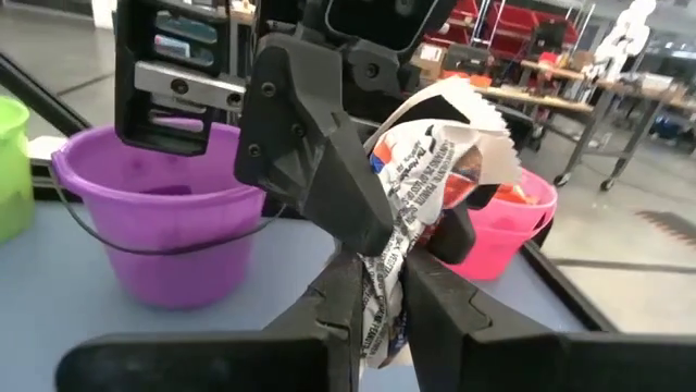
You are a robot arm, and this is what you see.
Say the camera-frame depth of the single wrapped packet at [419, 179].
9.7 centimeters
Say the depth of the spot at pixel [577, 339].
3.6 centimeters
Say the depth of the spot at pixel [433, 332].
7.4 centimeters
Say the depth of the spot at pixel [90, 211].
24.0 centimeters
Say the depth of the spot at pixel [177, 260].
26.4 centimeters
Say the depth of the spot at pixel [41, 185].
41.2 centimeters
